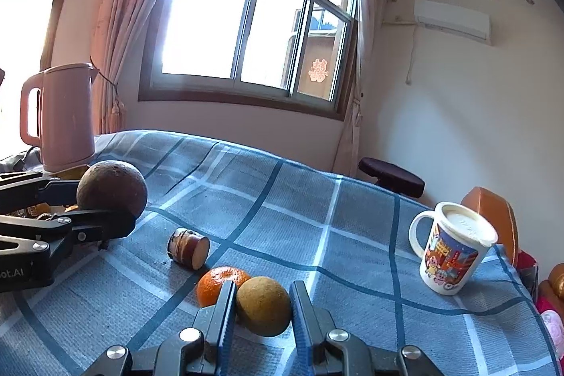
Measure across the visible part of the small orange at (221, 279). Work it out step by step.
Physical size ≈ 3.9 cm
Endpoints: (196, 297), (239, 268)
Size in pixels = √((239 − 196)² + (297 − 268)²) = 52 px
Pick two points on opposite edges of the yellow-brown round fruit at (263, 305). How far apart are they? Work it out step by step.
Physical size ≈ 2.7 cm
Endpoints: (263, 276), (263, 336)
Size in pixels = 336 − 276 = 60 px
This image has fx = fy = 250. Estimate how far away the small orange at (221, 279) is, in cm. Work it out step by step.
Depth = focal length × physical size ÷ size in pixels = 250 × 3.9 ÷ 52 = 18.8 cm
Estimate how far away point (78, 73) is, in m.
0.319
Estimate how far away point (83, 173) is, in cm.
30.3
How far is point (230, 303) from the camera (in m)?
0.099
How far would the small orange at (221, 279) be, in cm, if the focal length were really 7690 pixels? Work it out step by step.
Depth = focal length × physical size ÷ size in pixels = 7690 × 3.9 ÷ 52 = 576.8 cm
